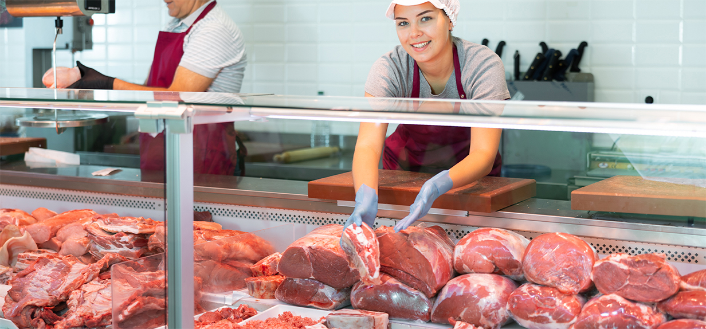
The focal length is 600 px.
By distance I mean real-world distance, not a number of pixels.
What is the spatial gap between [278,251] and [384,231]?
370 mm

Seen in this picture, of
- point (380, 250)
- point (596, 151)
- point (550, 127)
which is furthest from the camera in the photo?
point (596, 151)

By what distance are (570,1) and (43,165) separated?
3230 mm

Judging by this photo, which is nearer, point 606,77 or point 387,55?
point 387,55

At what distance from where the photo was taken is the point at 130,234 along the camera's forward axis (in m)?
1.88

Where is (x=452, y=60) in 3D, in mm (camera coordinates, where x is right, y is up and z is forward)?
(362, 379, 2197)

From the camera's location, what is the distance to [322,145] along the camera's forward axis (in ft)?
14.8

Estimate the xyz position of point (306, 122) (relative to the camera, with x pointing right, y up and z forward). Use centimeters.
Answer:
(-34, 30, 440)

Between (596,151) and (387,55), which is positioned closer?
(387,55)

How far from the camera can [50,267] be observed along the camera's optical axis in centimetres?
177

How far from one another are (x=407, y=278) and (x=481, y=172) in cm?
44

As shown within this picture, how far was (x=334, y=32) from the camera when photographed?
4.59 metres

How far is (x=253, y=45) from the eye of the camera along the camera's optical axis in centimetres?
484

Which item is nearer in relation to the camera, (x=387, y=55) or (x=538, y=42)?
(x=387, y=55)

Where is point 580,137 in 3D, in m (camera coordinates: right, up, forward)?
(1.44, 0.17, 3.80)

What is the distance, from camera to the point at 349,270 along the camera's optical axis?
152 cm

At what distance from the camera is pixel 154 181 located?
2.11m

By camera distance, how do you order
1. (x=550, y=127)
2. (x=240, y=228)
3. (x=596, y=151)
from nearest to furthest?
1. (x=550, y=127)
2. (x=240, y=228)
3. (x=596, y=151)

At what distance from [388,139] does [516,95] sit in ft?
5.72

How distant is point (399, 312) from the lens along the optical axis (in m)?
1.46

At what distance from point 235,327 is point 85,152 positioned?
378 cm

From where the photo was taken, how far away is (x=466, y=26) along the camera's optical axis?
165 inches

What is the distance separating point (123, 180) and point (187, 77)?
79cm
